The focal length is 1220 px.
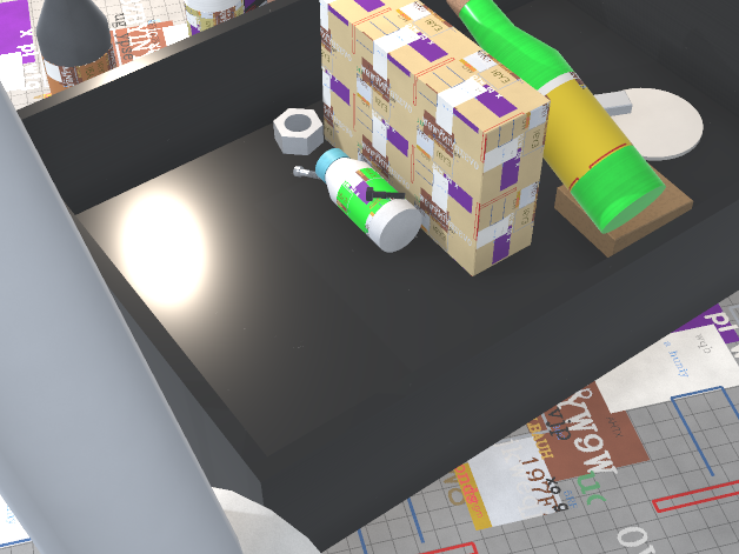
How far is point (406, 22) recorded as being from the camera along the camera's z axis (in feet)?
3.149

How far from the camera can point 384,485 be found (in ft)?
2.660

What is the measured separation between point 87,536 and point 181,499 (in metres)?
0.045

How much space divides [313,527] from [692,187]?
0.468 metres

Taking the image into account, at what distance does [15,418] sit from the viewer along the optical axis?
47.8 centimetres

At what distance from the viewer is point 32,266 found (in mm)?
451

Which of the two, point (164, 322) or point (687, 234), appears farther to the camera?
point (164, 322)

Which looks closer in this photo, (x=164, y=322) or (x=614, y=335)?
(x=614, y=335)

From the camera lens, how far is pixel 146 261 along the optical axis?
994 mm

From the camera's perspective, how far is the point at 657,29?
1.142 metres

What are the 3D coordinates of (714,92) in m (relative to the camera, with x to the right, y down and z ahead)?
(0.312, -0.167, 1.117)

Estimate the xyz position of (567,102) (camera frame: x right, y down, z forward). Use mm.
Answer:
(152, -134, 948)

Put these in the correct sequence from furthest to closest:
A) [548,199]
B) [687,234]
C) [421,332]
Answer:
[548,199]
[421,332]
[687,234]

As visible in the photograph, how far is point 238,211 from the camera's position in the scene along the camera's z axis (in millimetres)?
1033

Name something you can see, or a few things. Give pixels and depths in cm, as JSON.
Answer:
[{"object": "bottle", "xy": [375, 214], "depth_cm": 97.6}, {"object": "nut", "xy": [298, 131], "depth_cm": 110.1}, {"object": "box", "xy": [433, 120], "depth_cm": 92.1}]

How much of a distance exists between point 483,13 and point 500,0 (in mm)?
224

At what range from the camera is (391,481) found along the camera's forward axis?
0.814 meters

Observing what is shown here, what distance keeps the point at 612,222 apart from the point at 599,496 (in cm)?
22.0
